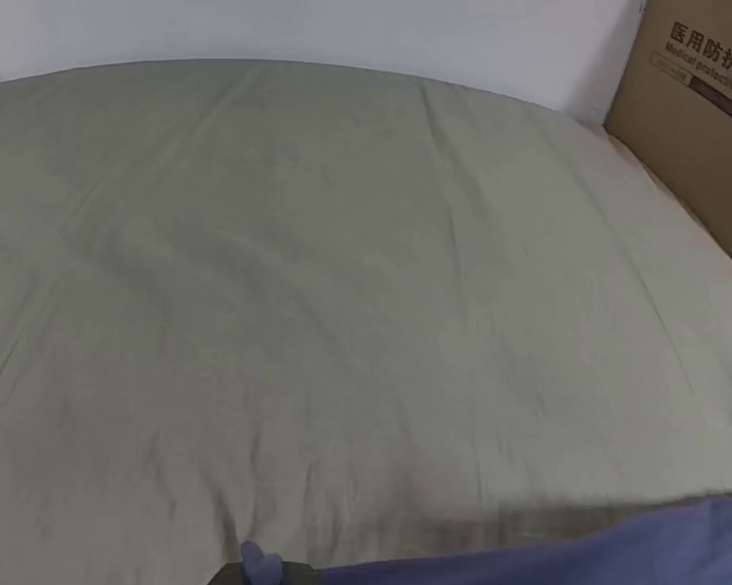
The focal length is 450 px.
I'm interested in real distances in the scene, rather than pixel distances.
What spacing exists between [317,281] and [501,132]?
48.7cm

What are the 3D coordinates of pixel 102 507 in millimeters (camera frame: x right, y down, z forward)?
(-118, 96, 164)

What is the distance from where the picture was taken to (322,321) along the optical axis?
281mm

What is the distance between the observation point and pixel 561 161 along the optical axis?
63.0 centimetres

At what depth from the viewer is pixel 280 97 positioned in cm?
58.0

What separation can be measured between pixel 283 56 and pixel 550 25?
1.749 ft

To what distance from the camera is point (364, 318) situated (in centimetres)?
29.1

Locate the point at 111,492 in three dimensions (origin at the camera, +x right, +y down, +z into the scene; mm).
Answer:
(-116, 91, 170)

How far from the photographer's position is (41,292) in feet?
0.815

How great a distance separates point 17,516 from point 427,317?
0.270m

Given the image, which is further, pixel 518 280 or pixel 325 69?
pixel 325 69

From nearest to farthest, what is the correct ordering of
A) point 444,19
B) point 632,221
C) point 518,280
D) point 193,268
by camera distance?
point 193,268
point 518,280
point 632,221
point 444,19

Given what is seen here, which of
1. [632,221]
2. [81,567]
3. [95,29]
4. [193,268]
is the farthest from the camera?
[95,29]

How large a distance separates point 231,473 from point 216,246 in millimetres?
176

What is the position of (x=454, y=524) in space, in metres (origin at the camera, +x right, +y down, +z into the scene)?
(0.048, 0.111, 0.202)

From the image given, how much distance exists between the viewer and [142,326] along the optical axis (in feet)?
0.808

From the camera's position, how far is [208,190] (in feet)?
1.214

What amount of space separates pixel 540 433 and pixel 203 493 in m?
0.196

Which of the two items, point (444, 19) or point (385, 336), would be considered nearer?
point (385, 336)

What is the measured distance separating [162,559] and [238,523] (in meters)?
0.038

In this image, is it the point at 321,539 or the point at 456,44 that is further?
the point at 456,44

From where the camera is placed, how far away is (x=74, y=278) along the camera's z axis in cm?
26.4

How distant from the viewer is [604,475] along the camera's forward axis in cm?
24.5
